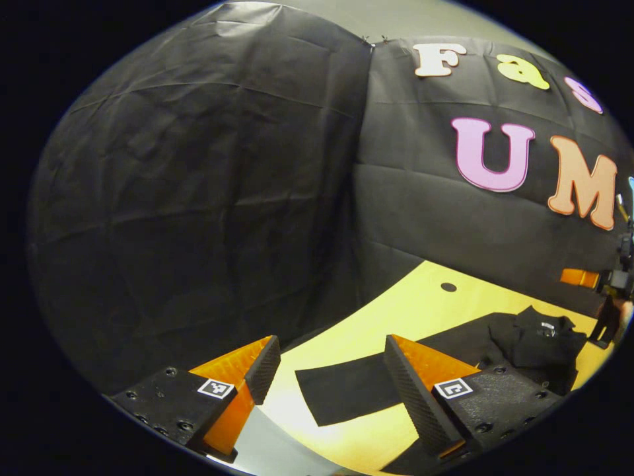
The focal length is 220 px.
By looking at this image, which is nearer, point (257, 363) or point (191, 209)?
point (257, 363)

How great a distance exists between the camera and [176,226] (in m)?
0.416

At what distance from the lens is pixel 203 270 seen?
19.43 inches

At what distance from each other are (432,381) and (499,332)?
429mm

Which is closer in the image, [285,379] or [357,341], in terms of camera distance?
[285,379]

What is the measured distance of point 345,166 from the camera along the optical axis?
0.860 meters

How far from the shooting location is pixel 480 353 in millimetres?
259

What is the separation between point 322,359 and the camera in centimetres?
31.0

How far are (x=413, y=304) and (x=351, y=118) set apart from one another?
2.902ft

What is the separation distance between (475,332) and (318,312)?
2.460 feet

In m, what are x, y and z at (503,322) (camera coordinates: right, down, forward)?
(0.428, 0.224, 0.302)

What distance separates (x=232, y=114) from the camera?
0.429 meters

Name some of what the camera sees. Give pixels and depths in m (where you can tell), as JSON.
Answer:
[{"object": "black garment", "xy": [533, 344]}, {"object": "yellow table", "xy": [415, 311], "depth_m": 0.429}]

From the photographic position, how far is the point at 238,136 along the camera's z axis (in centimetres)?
46.9

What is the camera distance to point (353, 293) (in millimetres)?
1114

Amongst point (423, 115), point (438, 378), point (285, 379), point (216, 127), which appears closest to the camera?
point (438, 378)

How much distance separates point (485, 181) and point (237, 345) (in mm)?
1099

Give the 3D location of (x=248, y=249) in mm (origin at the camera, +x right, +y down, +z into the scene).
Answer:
(-201, 38, 592)
